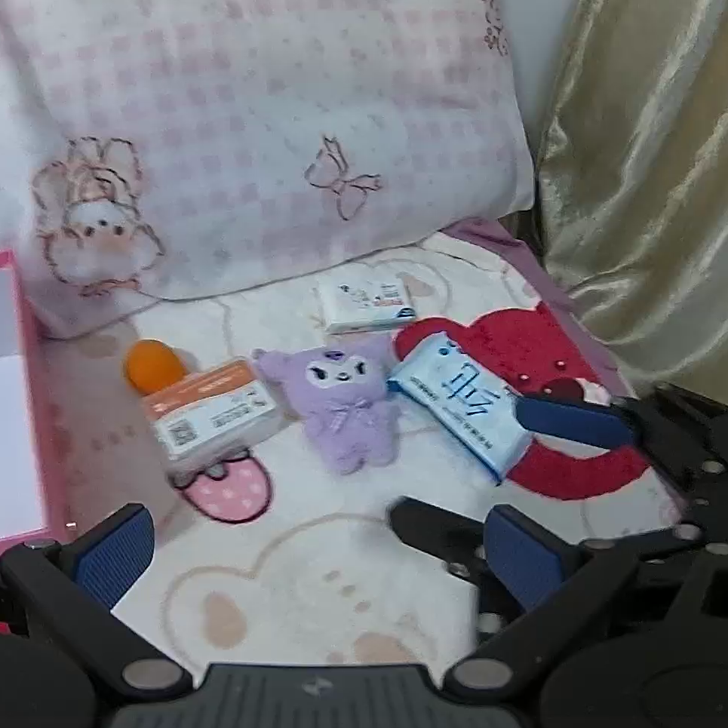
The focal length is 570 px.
Q1. Identify whichever of the pink checked pillow and the gold curtain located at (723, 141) lies farther from the camera.
A1. gold curtain

Q2. 0.09 metres of clearance, enough for the orange ball? Write 1 for yes and 0 for no.
A2. 1

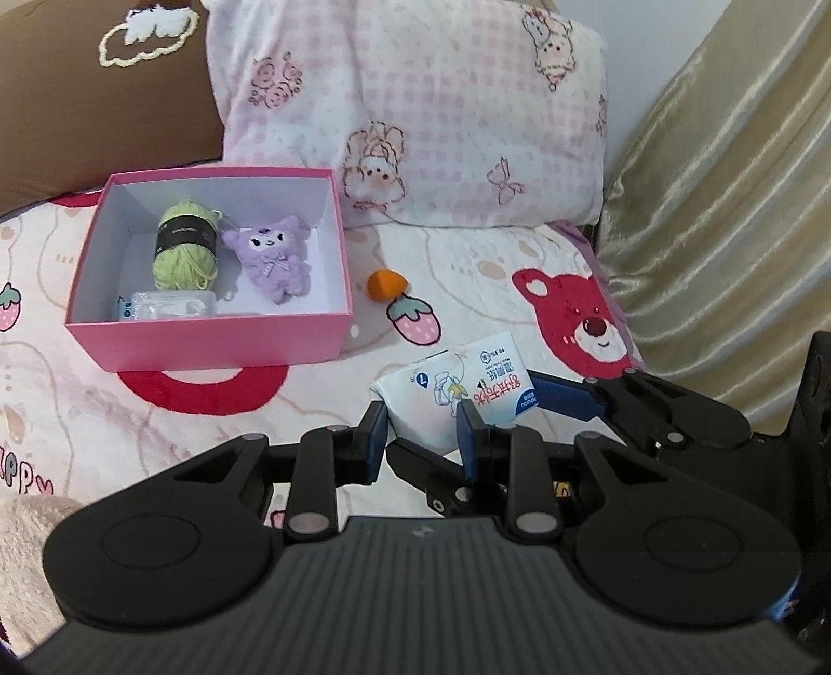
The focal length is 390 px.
Q3. Identify whichever of the small orange wedge and the green yarn ball lies farther from the camera.
A3. small orange wedge

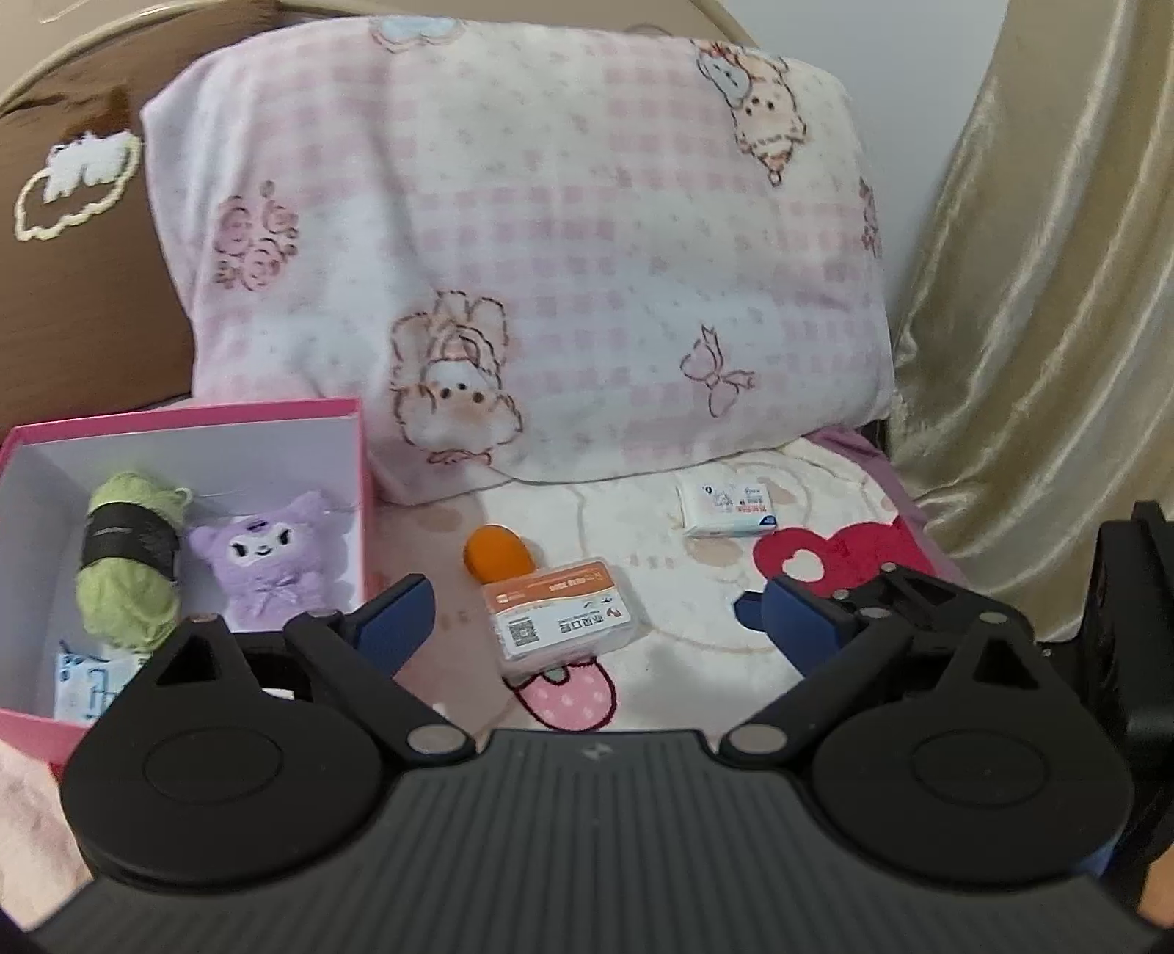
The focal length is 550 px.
Q4. Identify whichever of the bedspread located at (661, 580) and the orange-and-white card box located at (562, 615) lies farther from the camera.
A4. bedspread

